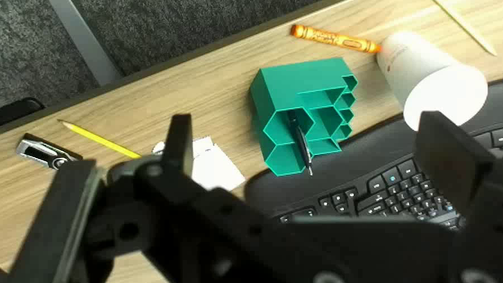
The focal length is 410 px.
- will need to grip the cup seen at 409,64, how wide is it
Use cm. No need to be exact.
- 9 cm, roughly.
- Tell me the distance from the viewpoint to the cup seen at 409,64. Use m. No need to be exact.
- I'd say 0.47 m.
